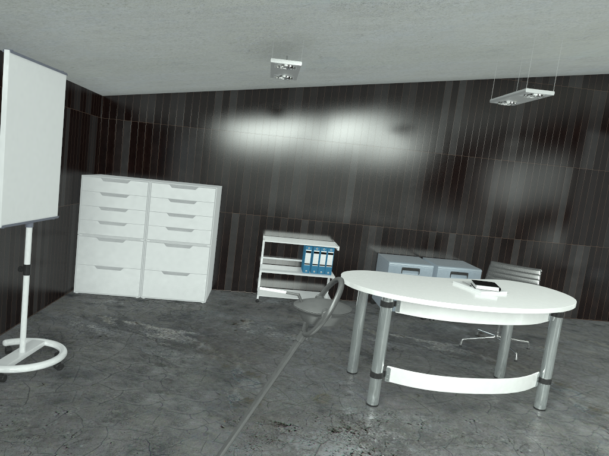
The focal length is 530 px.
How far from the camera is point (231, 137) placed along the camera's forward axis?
18.7ft

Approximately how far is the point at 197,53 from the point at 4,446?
2.75m

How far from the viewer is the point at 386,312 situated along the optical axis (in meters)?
3.20

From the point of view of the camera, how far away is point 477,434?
3.08m

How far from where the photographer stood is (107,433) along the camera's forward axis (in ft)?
8.80

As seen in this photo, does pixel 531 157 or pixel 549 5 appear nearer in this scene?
pixel 549 5

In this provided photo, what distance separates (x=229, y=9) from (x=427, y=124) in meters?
3.46

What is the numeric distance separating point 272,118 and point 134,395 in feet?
11.3

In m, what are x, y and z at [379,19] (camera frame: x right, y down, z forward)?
(0.46, -1.27, 3.21)

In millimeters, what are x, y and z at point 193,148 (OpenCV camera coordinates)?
(-1192, -853, 5668)

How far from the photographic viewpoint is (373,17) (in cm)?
315

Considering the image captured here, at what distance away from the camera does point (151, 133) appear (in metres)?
5.62

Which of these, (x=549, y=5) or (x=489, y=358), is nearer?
(x=549, y=5)

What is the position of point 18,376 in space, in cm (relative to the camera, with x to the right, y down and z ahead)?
(-174, 91, 322)

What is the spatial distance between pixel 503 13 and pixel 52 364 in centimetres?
351

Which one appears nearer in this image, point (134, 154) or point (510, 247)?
point (134, 154)

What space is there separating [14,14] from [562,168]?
5.51 metres

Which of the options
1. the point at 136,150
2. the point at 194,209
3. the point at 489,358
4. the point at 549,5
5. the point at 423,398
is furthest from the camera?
the point at 136,150

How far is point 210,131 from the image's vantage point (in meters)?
5.67

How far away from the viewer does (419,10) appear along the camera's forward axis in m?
3.06

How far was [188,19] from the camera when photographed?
2.99 metres

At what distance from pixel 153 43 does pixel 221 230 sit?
8.67 ft

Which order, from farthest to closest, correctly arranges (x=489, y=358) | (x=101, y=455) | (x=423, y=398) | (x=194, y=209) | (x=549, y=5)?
(x=194, y=209)
(x=489, y=358)
(x=423, y=398)
(x=549, y=5)
(x=101, y=455)
